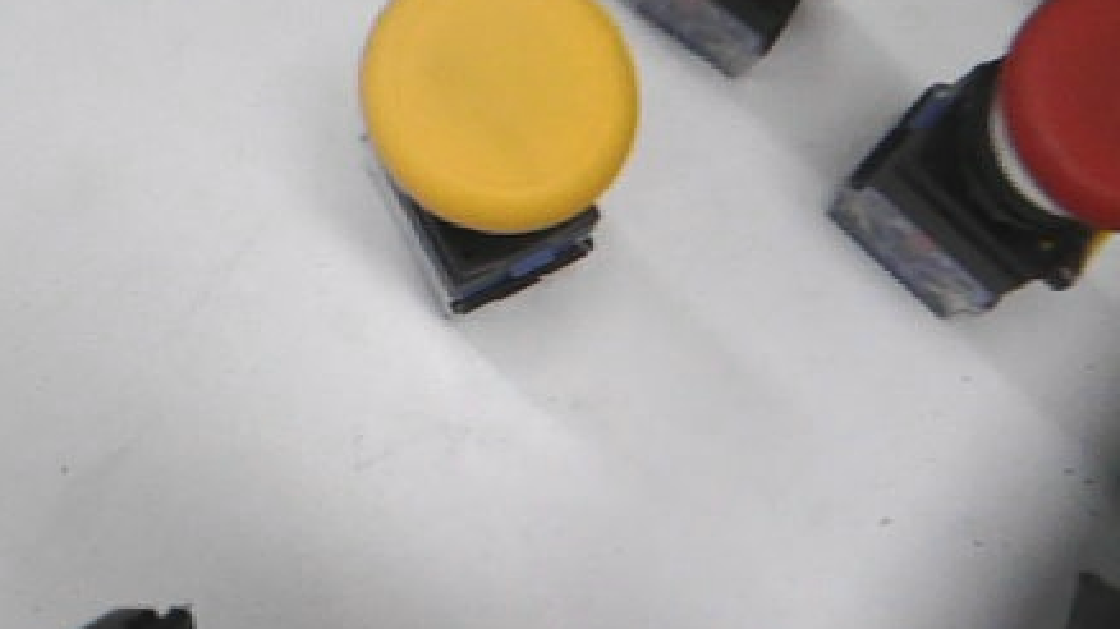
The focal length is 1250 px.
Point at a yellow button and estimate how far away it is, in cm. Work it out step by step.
Location: (502, 108)
Edges: (361, 95), (635, 95)
Span in pixels = 635 - 361 = 274 px
Physical span ≈ 3.7 cm
Distance from the camera = focal length · physical span / span in pixels = 1250 · 3.7 / 274 = 16.9 cm
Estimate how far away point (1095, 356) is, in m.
0.263
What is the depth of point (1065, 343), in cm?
26.2
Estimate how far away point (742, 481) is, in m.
0.246
